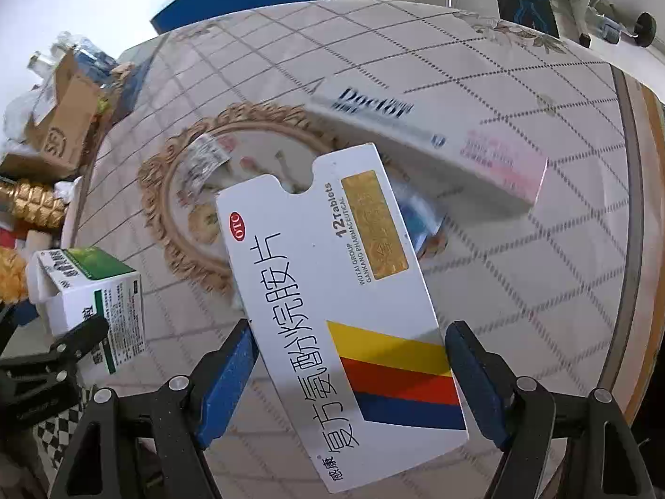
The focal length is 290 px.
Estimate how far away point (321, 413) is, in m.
0.10
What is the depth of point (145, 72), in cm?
37.8
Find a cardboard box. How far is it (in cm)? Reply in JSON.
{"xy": [326, 269], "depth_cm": 10.9}
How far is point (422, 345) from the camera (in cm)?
10.8
